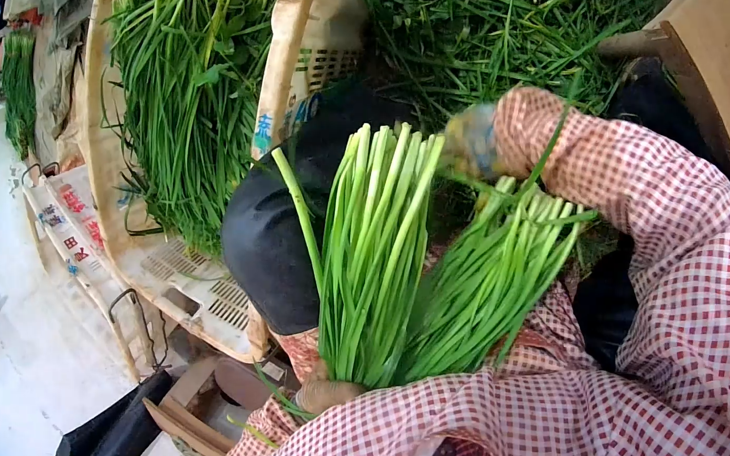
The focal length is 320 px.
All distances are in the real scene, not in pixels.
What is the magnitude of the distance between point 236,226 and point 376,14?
456 mm

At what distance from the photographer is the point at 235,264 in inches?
10.44

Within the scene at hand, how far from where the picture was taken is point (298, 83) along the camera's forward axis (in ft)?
1.167

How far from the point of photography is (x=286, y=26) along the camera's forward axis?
0.255 metres

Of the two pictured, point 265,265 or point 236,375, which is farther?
point 236,375

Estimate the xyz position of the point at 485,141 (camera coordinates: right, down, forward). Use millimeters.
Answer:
(112, -82, 281)

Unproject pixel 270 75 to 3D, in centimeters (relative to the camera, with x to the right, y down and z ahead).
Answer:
(-9.6, -14.8, 28.2)

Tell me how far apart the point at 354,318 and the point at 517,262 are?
140 millimetres

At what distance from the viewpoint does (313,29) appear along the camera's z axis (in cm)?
32.9

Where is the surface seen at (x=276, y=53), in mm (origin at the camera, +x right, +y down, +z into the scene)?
(-90, -166, 270)

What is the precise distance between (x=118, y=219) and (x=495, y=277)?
2.548 feet

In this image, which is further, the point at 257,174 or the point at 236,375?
the point at 236,375

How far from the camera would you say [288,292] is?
10.67 inches

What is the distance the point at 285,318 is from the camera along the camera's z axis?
28.7 cm

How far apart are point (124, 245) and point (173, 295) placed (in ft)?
1.498

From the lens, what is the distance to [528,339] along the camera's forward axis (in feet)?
0.844

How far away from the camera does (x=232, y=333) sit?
1.916 ft

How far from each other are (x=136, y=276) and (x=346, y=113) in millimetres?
629

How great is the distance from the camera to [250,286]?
0.274 metres

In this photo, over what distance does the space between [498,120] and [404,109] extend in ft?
0.927
